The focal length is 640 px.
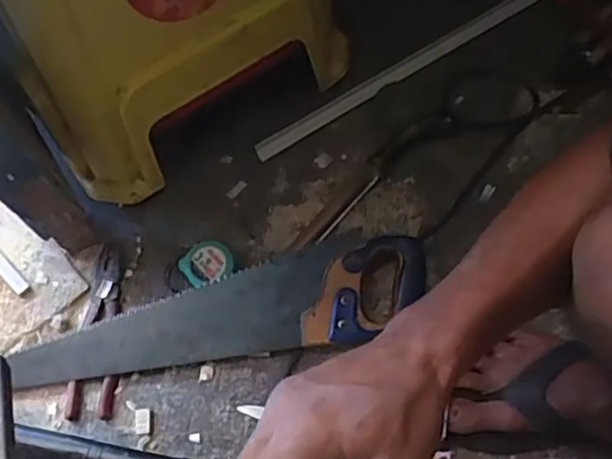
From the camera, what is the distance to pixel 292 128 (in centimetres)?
79.2

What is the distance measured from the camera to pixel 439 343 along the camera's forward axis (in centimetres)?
33.5

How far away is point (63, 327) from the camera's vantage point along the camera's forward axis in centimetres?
69.3

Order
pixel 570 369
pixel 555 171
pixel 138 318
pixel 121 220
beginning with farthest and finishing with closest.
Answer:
1. pixel 121 220
2. pixel 138 318
3. pixel 570 369
4. pixel 555 171

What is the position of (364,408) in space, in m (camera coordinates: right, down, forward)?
(0.028, 0.086, 0.308)

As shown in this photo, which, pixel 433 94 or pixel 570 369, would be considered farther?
pixel 433 94

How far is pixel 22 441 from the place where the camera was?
2.091 ft

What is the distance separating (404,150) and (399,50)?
0.160m

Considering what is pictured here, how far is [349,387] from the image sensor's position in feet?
1.037

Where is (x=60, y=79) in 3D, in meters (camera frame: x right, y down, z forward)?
(-0.222, -0.136, 0.584)

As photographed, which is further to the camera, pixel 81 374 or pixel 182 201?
pixel 182 201

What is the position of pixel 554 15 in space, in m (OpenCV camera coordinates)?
(0.332, -0.287, 0.863)

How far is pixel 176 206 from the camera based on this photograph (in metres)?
0.750

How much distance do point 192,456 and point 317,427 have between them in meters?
0.384

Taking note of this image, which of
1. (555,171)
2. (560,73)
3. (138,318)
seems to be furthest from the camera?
(560,73)

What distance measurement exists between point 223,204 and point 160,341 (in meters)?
0.181

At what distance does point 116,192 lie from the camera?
2.430 feet

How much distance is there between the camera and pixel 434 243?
731 millimetres

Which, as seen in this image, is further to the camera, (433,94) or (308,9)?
(433,94)

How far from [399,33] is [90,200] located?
435mm

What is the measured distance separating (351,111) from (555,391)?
1.326 feet

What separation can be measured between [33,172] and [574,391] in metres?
0.542

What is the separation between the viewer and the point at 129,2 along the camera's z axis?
0.556 metres
